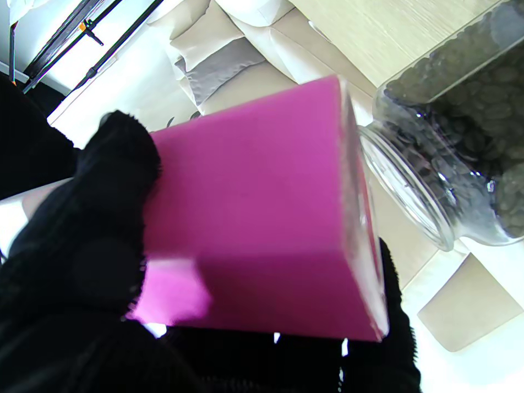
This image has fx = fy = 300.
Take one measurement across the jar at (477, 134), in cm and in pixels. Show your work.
Physical size ~ 12.2 cm
Endpoints: (477, 18), (477, 240)
Apparent size = 240 - 18 = 222 px
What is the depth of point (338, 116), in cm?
7.5
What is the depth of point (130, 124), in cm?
8.2
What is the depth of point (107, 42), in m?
1.290
